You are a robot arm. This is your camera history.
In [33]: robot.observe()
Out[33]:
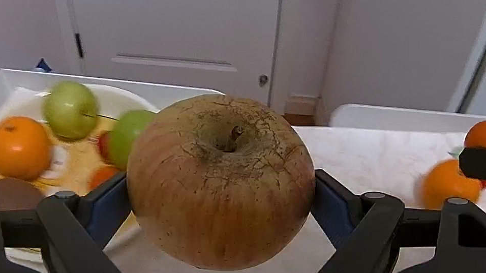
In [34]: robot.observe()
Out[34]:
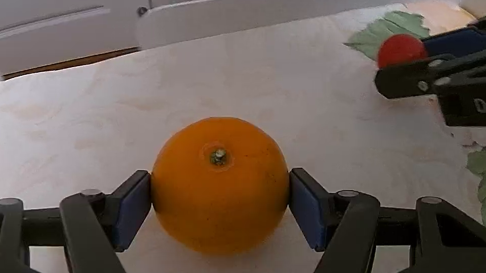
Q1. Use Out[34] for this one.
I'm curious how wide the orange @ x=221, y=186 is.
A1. 2.1 in

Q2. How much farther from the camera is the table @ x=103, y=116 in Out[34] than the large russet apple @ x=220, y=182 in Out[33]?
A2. 4.2 in

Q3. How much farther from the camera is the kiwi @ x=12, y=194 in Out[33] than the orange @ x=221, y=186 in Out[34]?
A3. 5.1 in

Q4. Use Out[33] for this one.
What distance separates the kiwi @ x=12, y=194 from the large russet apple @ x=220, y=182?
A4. 8.9 in

